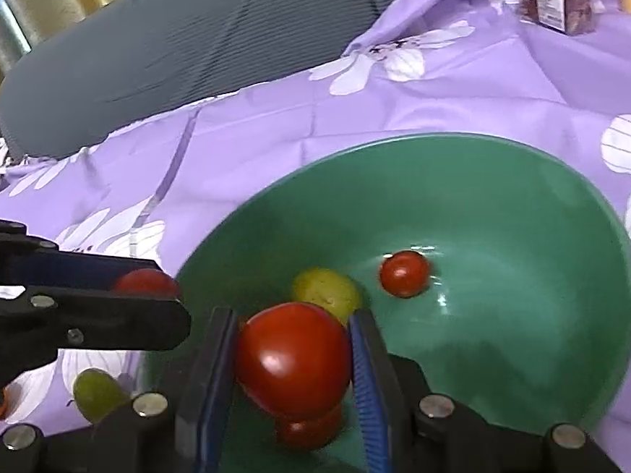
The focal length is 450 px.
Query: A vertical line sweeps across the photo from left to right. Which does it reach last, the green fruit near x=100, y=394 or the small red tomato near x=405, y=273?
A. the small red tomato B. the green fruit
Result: A.
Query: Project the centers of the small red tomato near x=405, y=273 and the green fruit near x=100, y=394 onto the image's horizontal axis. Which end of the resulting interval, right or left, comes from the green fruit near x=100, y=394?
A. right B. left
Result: B.
